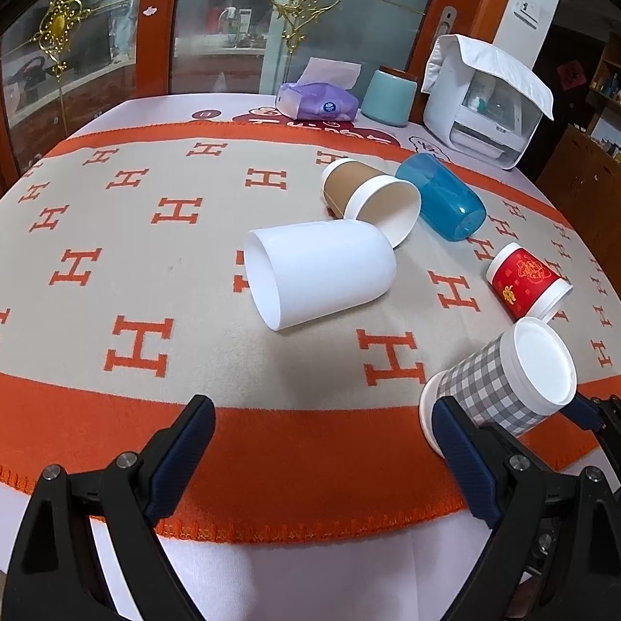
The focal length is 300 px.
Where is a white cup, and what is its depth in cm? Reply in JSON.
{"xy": [306, 272], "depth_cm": 16.6}
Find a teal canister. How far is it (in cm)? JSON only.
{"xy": [387, 103], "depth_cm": 51.2}
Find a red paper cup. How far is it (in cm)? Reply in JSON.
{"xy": [524, 282], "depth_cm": 22.6}
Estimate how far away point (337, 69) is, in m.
0.401
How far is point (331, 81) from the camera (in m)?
0.433
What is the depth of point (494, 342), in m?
0.142
